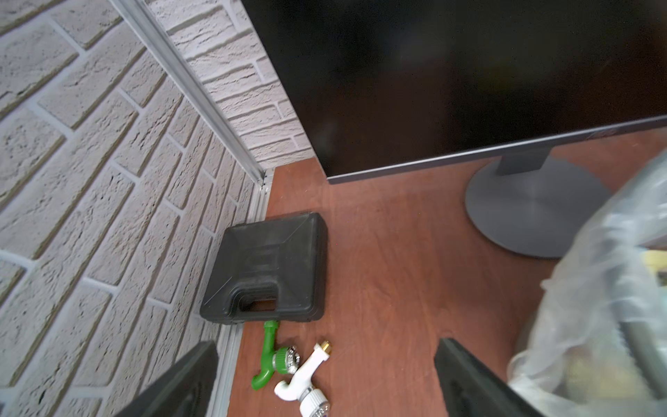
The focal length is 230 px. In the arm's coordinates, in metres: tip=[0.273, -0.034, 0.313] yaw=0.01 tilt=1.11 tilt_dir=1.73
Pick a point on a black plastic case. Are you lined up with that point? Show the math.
Black plastic case: at (272, 254)
Spot straight below the gripper: (390, 375)
Error right in the image ≈ -0.187 m
Error up in the image ≈ 0.180 m
Image right, in the arm's axes = (cos(yaw), sin(yaw)) = (cos(0.01), sin(0.01)) = (1.000, 0.010)
Image up, in the arm's axes = (-sin(yaw), cos(yaw)) = (-0.010, 1.000)
Move = error right × image right + error up × image up = -0.187 × (1.000, 0.010) + 0.180 × (-0.010, 1.000) = (-0.189, 0.178) m
New position = tip + move = (0.273, -0.034) + (-0.189, 0.178) = (0.084, 0.144) m
Distance to move = √((-0.189)² + 0.178²) = 0.260 m
Lined up (within 0.02 m)? 0.260 ≥ 0.02, so no
